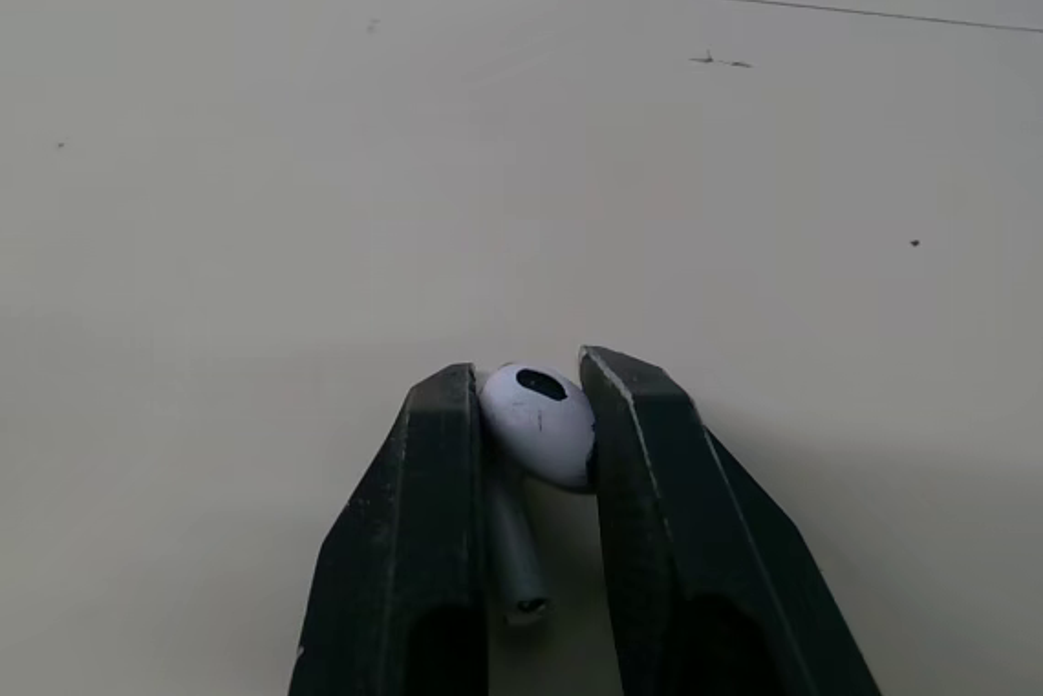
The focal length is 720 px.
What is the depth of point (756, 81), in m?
0.147
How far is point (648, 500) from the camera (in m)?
0.067
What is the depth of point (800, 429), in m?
0.098
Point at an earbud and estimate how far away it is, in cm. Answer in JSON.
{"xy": [540, 418], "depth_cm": 8.6}
